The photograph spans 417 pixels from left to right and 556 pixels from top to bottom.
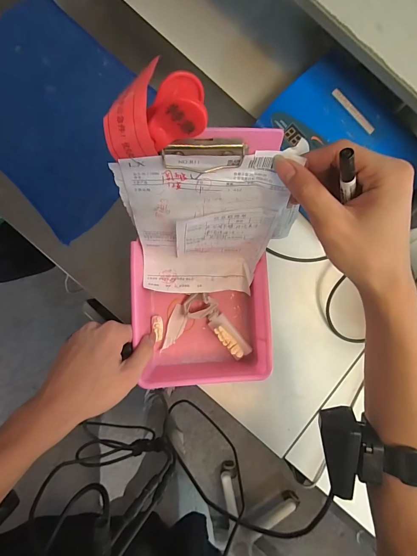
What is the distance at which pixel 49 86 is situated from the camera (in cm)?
44.1

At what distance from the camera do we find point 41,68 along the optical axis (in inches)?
17.44

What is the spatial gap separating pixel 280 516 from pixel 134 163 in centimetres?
147.7

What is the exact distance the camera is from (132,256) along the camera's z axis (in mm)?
350

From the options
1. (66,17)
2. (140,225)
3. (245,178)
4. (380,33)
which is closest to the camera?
(245,178)

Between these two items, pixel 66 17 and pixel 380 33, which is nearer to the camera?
pixel 380 33

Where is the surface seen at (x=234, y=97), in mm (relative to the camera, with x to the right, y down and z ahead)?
(41, -287, 486)

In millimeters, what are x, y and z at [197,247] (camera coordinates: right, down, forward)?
(-13, -36, 360)

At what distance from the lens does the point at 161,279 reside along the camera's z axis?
376 millimetres

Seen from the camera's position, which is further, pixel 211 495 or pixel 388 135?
pixel 211 495

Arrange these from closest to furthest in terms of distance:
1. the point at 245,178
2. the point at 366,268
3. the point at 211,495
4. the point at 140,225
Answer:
the point at 366,268 < the point at 245,178 < the point at 140,225 < the point at 211,495

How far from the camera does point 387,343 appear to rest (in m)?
0.246

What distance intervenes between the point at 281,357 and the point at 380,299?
0.829 ft

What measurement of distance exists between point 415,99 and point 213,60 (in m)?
0.297

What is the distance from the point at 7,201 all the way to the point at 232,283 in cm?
33.8

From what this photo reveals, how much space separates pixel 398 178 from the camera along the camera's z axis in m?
0.210

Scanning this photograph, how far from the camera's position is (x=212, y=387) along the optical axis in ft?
1.443

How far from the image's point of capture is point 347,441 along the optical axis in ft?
0.815

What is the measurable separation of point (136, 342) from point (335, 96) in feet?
1.355

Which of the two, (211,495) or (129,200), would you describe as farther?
(211,495)

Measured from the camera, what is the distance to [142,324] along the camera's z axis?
0.358 meters

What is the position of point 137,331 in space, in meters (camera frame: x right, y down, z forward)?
(-0.080, 0.061, 0.346)

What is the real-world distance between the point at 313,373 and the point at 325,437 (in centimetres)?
21.3
